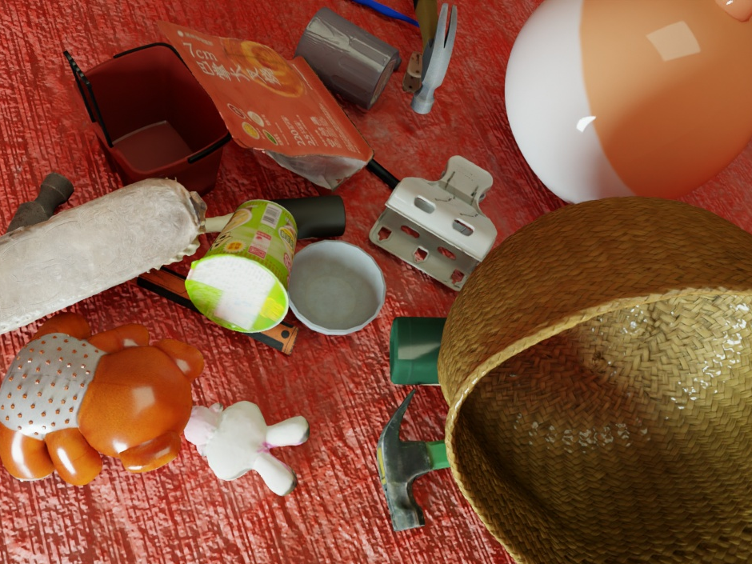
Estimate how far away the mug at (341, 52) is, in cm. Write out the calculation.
Edge pixels: (302, 33), (387, 83)
Real size ≈ 12.0 cm
Size in pixels = sqrt((387 - 302)^2 + (83 - 33)^2) = 99 px
Focal length ≈ 730 px
Distance = focal length * real size / size in pixels = 730 * 12.0 / 99 = 88.5 cm
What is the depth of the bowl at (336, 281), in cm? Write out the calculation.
Edge pixels: (287, 289), (386, 288)
Real size ≈ 10.4 cm
Size in pixels = sqrt((386 - 287)^2 + (289 - 288)^2) = 99 px
Distance = focal length * real size / size in pixels = 730 * 10.4 / 99 = 76.7 cm
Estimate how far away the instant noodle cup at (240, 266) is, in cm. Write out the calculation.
Edge pixels: (248, 200), (248, 332)
Real size ≈ 12.9 cm
Size in pixels = 332 - 200 = 132 px
Distance = focal length * real size / size in pixels = 730 * 12.9 / 132 = 71.3 cm
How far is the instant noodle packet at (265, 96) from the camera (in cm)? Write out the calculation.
Edge pixels: (159, 23), (372, 156)
Real size ≈ 25.7 cm
Size in pixels = sqrt((372 - 159)^2 + (156 - 23)^2) = 251 px
Distance = focal length * real size / size in pixels = 730 * 25.7 / 251 = 74.7 cm
